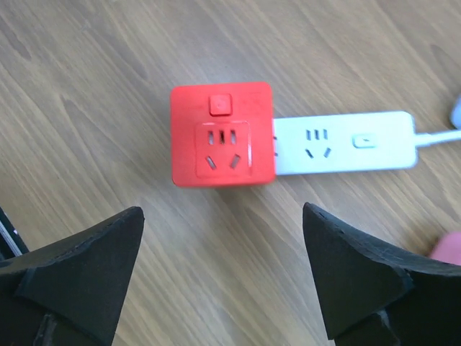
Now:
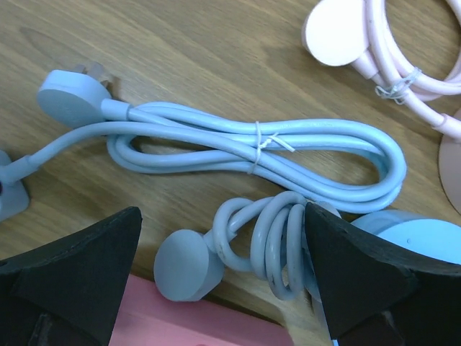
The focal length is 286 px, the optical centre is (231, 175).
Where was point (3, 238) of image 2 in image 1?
[367, 181]
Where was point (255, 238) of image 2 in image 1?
out of view
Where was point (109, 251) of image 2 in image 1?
on the gripper
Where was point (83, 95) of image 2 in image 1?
out of view
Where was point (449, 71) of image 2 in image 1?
out of view
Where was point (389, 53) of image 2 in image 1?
out of view
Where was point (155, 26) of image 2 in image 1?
out of view
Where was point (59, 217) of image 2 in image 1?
[411, 183]
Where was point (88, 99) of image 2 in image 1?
out of view
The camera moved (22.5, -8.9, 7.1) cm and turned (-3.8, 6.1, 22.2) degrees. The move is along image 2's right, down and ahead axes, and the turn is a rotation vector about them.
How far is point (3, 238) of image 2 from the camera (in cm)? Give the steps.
In image 1: (367, 181)
Lens distortion: small
With the camera's turn undone = (367, 181) rotated by (3.8, -6.1, -22.2) degrees = (322, 118)
Shift in x = 322 − 3 = 319 px
Pixels from centre = 322 − 231 = 91 px
Depth = (focal length × move right − pixels from centre × move ahead) / shift = (286 × 22.5 − 91 × 7.1) / 319 = (6435 − 646.1) / 319 = 5788.9 / 319 = 18.1 cm
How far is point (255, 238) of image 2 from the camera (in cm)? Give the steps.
In image 1: out of view, so can't triangulate
Depth ≈ 13.9 cm
